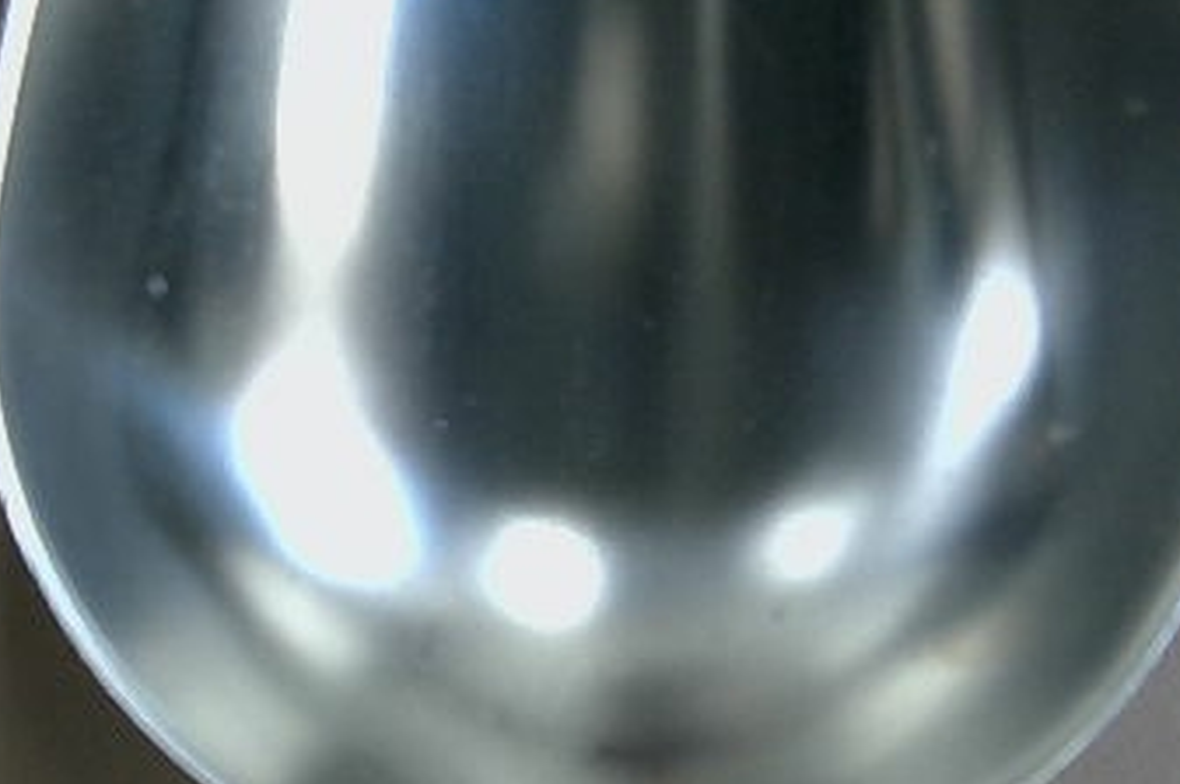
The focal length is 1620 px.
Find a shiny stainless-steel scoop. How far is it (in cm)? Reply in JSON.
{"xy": [625, 271], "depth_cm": 13.9}
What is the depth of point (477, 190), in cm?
13.8
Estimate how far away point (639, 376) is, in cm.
13.8
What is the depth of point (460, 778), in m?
0.129
